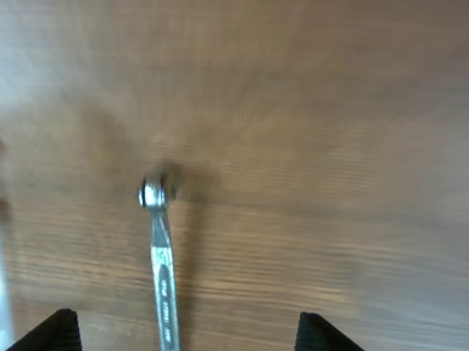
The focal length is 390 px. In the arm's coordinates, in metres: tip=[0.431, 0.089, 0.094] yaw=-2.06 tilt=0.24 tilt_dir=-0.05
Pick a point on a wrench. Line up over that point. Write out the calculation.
Wrench: at (157, 193)
Spot straight below the gripper: (210, 209)
Gap right in the image ≈ -0.025 m
Gap up in the image ≈ 0.011 m
Image right, in the arm's axes = (cos(yaw), sin(yaw)) = (cos(-2.06), sin(-2.06)) = (-0.470, -0.883)
Image up, in the arm's axes = (-sin(yaw), cos(yaw)) = (0.883, -0.470)
Move = gap right × image right + gap up × image up = -0.025 × (-0.470, -0.883) + 0.011 × (0.883, -0.470) = (0.021, 0.017) m
Goal = tip + move = (0.431, 0.089) + (0.021, 0.017) = (0.452, 0.106) m
Distance to move = √(0.021² + 0.017²) = 0.027 m
Lined up before the move (within 0.02 m)? 0.027 ≥ 0.02, so no
